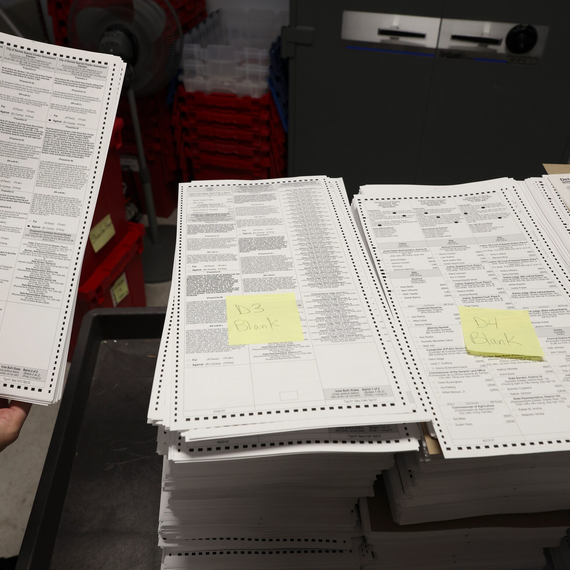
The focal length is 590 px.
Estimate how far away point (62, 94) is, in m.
0.60
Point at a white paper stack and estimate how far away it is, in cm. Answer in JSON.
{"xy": [503, 484], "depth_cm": 51.6}
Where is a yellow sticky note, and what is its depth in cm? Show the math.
Location: (499, 333)
Edge pixels: (459, 321), (541, 347)
Apparent span = sqrt((541 - 459)**2 + (347 - 321)**2) = 86 px
Real span ~ 7.6 cm
Distance = focal length * real span / apparent span = 590 * 7.6 / 86 = 52.1 cm
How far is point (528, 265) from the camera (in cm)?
57.5
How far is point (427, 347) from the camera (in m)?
0.52
